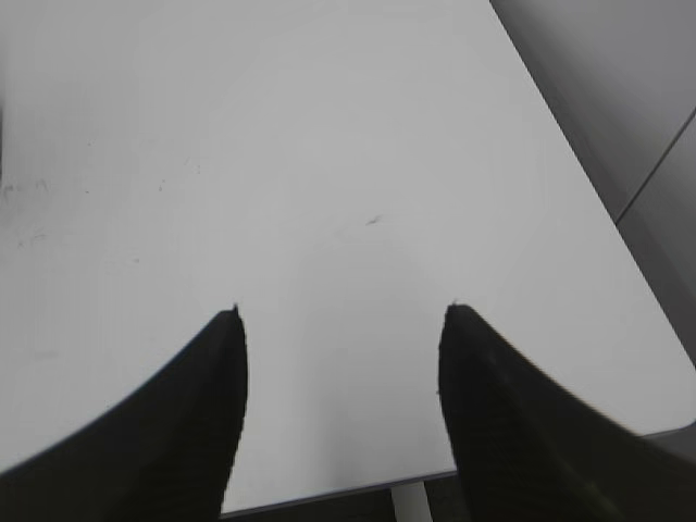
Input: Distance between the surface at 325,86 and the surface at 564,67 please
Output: Roughly 8.8 inches in a straight line.
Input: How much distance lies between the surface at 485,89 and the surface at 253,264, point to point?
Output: Just about 9.8 inches.
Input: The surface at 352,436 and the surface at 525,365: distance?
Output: Around 9.6 inches.
